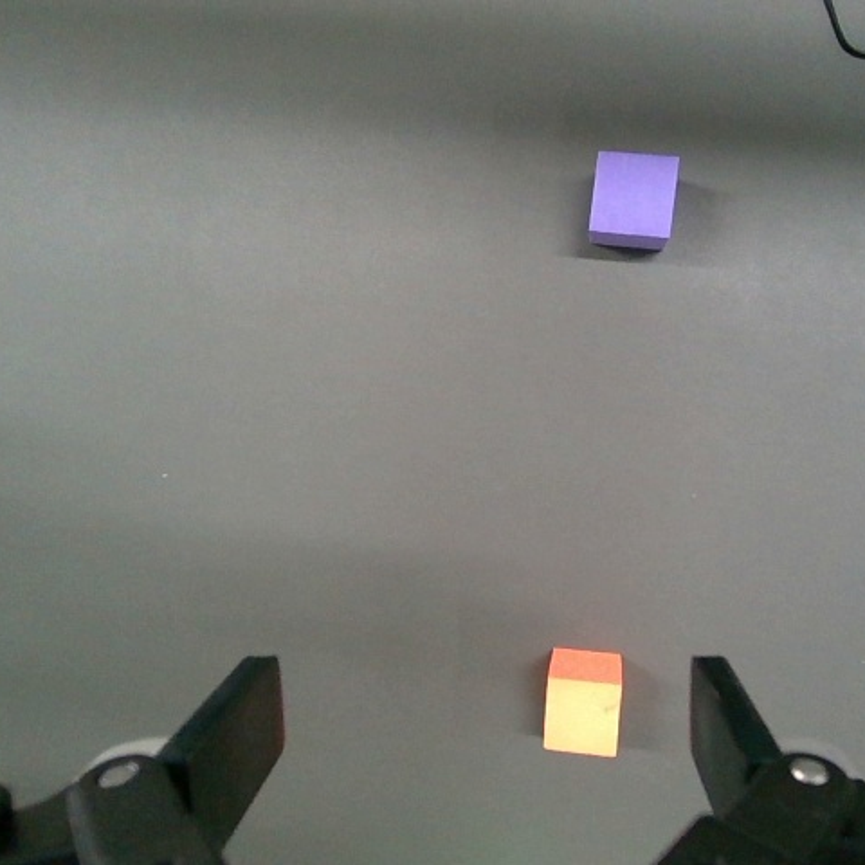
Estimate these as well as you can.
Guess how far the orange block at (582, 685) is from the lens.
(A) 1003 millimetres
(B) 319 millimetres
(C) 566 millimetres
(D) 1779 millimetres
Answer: (C)
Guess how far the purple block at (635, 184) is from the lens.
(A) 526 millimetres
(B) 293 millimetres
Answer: (A)
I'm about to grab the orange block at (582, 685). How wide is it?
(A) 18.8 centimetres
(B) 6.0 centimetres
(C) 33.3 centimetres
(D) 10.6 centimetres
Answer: (B)
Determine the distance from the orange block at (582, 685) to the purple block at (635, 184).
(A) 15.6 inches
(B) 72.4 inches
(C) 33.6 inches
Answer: (A)
